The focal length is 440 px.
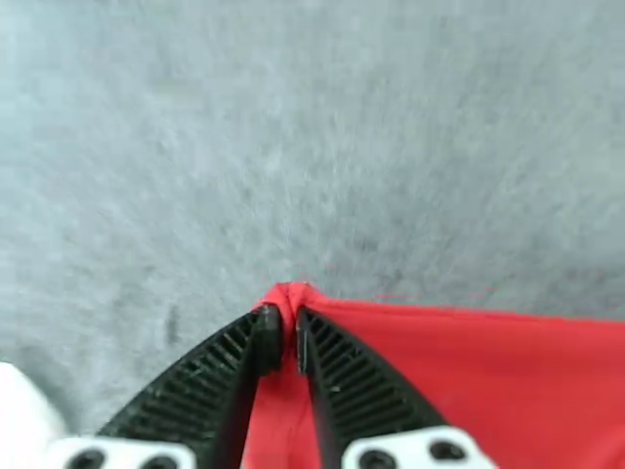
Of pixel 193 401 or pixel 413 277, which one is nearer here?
pixel 193 401

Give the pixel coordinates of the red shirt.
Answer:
(459, 375)

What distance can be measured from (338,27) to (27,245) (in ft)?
0.631

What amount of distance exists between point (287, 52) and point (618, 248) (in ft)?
0.654

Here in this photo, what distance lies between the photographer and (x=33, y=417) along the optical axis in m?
0.183

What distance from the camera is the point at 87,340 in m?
0.206

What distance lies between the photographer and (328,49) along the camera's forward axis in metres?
0.238

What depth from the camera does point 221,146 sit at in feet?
0.742

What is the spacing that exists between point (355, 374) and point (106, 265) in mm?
157

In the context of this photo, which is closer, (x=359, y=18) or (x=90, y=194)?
(x=90, y=194)

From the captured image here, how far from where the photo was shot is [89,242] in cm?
21.4

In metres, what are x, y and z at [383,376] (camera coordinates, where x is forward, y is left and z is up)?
(0.096, -0.018, -0.031)

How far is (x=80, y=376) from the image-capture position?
7.99 inches

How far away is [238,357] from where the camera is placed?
0.106 m

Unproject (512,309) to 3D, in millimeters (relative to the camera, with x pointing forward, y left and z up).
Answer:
(219, -103, -39)

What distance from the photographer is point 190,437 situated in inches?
3.10

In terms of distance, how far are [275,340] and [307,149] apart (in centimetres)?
13.0

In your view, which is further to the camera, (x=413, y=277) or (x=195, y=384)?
(x=413, y=277)
